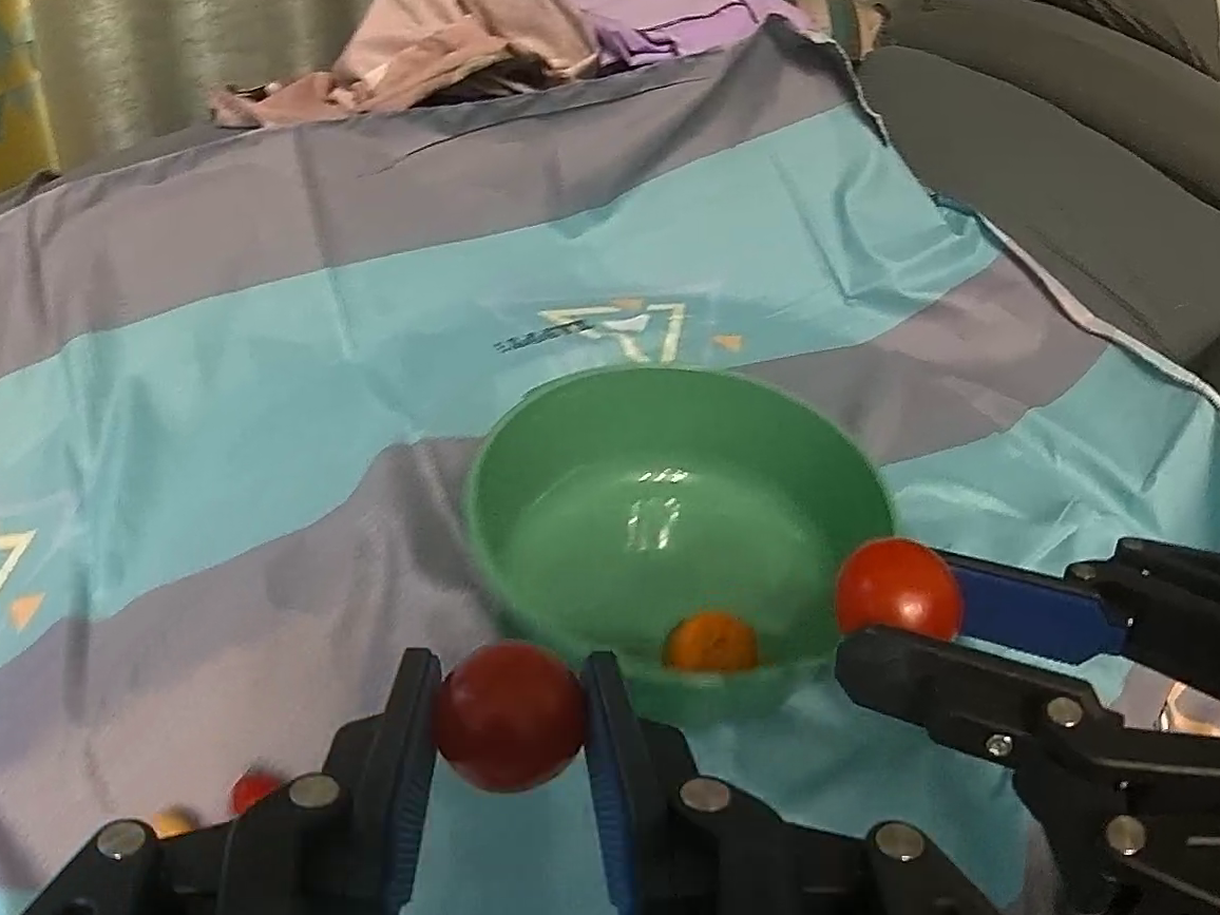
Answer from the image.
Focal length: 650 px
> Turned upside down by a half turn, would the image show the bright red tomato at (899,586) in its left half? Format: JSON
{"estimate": "yes"}
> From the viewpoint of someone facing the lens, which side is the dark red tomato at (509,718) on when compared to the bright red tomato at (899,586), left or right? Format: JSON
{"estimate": "right"}
